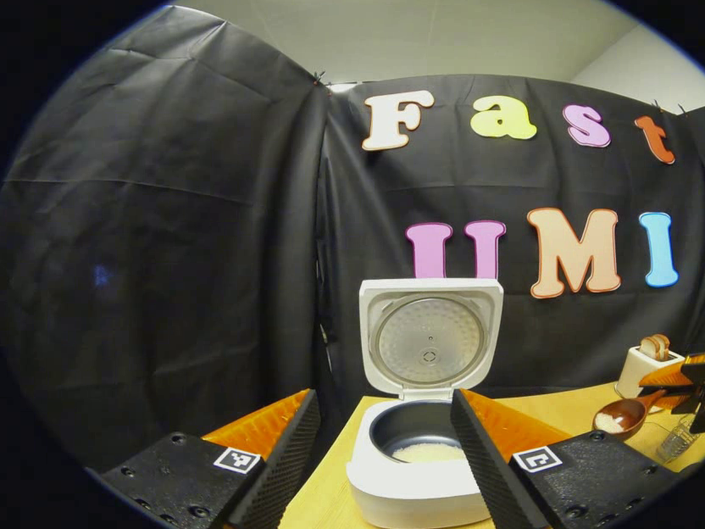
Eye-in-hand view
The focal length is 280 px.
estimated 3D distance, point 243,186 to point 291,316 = 42.9 cm
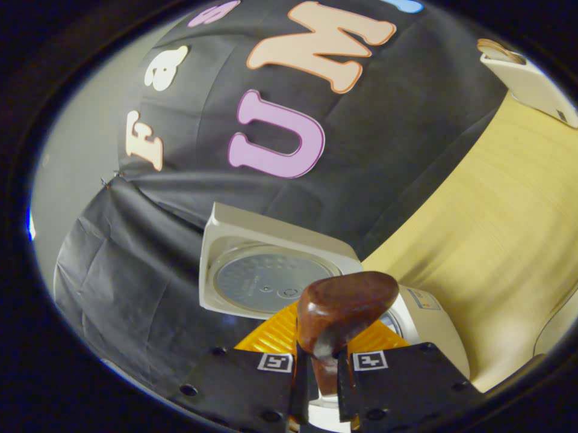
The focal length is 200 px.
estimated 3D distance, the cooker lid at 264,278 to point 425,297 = 25.5 cm
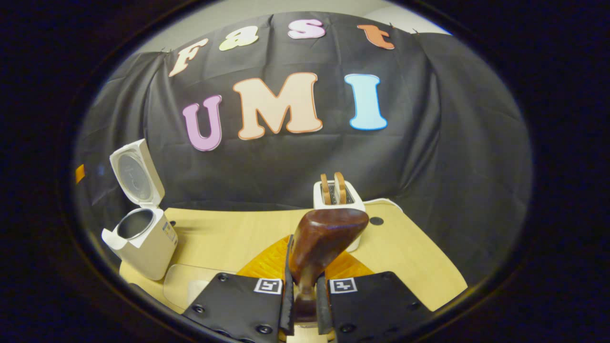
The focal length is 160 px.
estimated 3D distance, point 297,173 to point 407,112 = 64.7 cm
